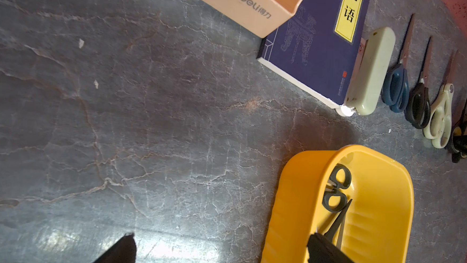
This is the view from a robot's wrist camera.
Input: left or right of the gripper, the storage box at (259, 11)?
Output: From what I can see, right.
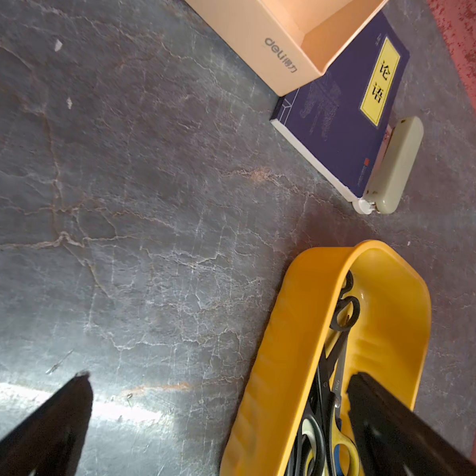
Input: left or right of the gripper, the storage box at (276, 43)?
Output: From what I can see, right.
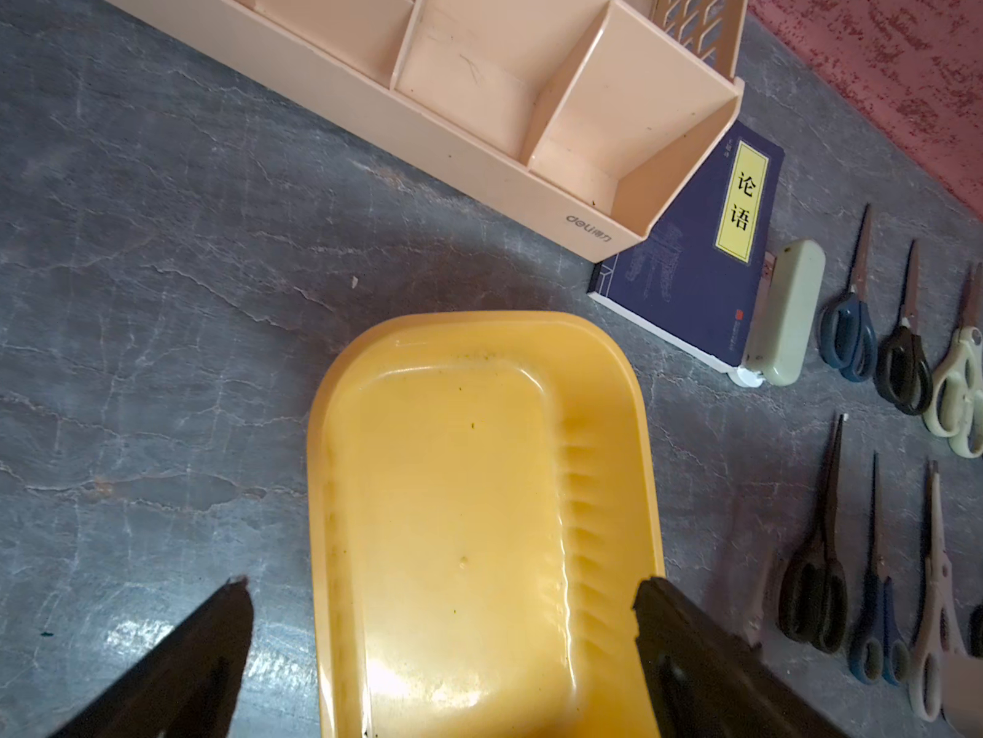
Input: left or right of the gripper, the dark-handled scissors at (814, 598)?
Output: From what I can see, right.
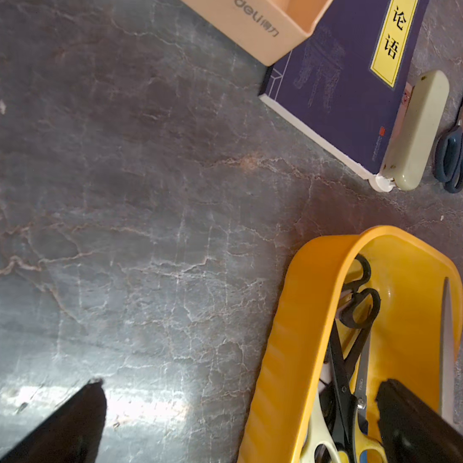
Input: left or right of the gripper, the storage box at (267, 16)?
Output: From what I can see, right.
